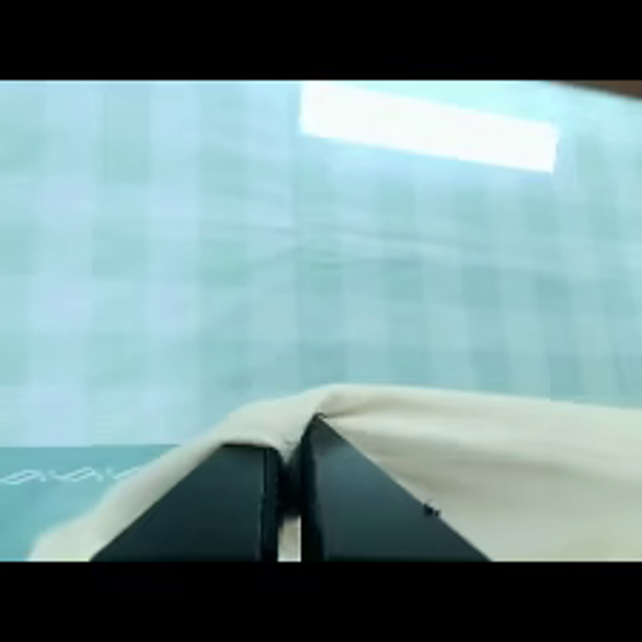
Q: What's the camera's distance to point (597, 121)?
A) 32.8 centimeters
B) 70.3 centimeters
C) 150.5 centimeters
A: B)
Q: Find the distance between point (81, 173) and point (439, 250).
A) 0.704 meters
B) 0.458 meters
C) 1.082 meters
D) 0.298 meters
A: D)
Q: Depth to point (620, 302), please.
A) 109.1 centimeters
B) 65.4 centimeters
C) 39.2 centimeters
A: B)
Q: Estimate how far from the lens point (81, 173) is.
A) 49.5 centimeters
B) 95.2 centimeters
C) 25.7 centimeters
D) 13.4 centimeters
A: A)
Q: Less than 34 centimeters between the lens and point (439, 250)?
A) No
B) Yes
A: A)
